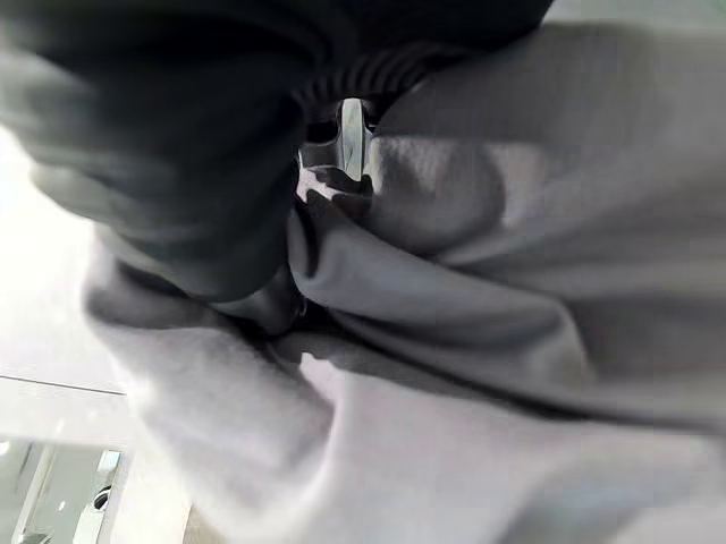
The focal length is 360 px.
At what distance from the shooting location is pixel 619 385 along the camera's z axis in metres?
0.062

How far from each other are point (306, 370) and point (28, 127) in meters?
0.059

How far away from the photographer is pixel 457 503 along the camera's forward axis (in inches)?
2.43

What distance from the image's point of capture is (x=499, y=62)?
2.43 inches

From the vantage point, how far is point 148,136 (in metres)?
0.041

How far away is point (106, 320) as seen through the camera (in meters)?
0.073

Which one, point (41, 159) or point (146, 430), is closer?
point (41, 159)

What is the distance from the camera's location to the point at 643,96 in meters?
0.054

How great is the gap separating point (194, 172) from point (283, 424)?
0.156 ft

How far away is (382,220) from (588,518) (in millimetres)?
66

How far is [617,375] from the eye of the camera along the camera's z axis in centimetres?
6.2

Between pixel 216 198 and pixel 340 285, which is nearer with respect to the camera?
pixel 216 198

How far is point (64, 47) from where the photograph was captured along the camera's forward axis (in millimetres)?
32

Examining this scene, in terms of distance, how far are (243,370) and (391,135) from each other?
5.7cm

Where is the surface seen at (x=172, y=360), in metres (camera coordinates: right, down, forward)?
(-0.036, 0.015, 0.074)

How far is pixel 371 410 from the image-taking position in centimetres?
6.9

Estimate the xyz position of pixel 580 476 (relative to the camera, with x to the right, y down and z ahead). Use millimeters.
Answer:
(40, 32, 61)

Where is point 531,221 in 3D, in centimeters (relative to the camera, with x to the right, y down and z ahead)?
(3.2, -1.2, 6.2)
